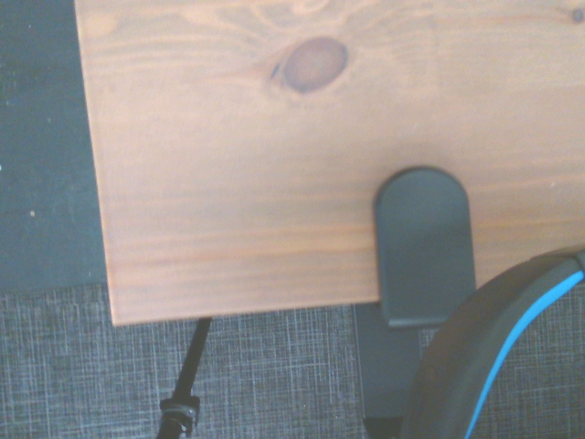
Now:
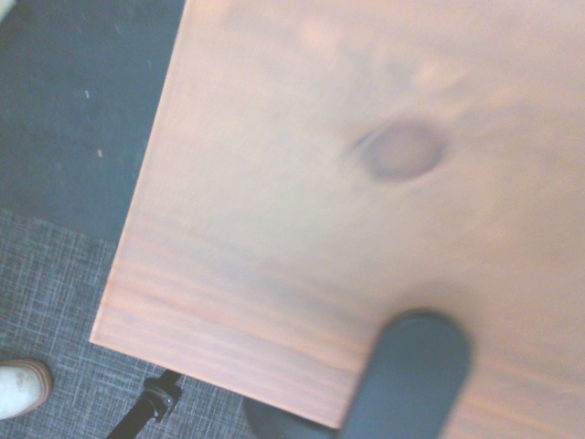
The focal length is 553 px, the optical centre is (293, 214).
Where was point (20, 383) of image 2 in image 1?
out of view
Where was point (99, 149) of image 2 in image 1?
[30, 210]
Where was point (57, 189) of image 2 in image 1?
[4, 264]
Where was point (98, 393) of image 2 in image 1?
out of view
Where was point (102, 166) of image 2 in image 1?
[40, 224]
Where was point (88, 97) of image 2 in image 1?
[2, 169]
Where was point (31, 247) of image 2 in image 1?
out of view
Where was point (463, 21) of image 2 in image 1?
out of view
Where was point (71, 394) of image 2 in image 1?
out of view
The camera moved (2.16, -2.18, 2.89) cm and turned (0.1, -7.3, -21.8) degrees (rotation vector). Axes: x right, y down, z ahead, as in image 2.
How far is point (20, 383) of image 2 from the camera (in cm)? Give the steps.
Match in image 1: out of view, so can't triangulate
Depth by eye: about 92.3 cm
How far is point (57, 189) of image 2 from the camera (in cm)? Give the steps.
Match in image 1: (4, 264)
Lens distortion: small
With the camera's turn undone = (4, 264) rotated by (-0.1, 7.3, 21.8) degrees = (89, 170)
Shift in x = 89 - 57 = 32 px
Pixels from centre = 89 - 293 = -204 px
Depth = (focal length * move right - pixels from centre * move ahead) / shift = (553 * 2.16 - (-204) * 2.89) / 32 = (1194.48 - (-589.56)) / 32 = 1784.04 / 32 = 55.8 cm
